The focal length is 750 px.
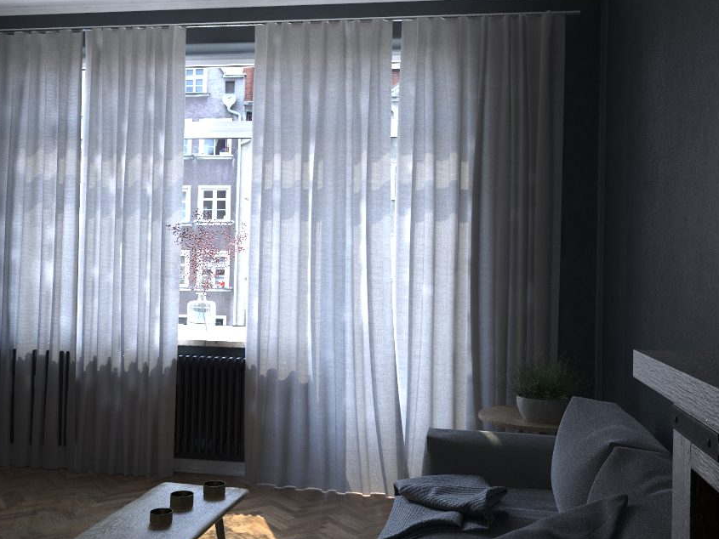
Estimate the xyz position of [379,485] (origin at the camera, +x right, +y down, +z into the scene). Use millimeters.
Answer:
(113, 1251, 4394)

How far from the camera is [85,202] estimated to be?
4.71 meters

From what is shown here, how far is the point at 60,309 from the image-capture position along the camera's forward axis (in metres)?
4.77

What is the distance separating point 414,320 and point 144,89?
7.22ft

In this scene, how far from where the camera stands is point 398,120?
443 cm

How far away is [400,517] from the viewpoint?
280 centimetres

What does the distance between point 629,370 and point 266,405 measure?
2.11m

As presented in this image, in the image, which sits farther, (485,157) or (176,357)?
(176,357)

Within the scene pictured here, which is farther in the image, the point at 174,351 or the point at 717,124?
the point at 174,351

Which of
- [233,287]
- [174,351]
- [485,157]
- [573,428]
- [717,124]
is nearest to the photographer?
[717,124]

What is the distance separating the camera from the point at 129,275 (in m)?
4.64

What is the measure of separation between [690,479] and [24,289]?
15.1ft

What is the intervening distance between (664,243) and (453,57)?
2009mm

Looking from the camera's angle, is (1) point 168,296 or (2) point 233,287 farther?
(2) point 233,287

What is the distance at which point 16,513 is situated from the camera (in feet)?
12.8

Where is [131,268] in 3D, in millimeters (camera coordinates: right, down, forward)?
(-1406, -8, 4644)

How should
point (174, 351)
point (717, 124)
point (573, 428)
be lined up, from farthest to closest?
point (174, 351) → point (573, 428) → point (717, 124)

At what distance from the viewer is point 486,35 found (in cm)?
430

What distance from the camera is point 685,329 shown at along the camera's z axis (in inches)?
99.8

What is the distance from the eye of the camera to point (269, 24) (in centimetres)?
450

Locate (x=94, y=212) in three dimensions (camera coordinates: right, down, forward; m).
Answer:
(-1.65, -0.35, 4.68)

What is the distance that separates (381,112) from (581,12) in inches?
51.9

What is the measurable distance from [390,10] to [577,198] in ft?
5.28
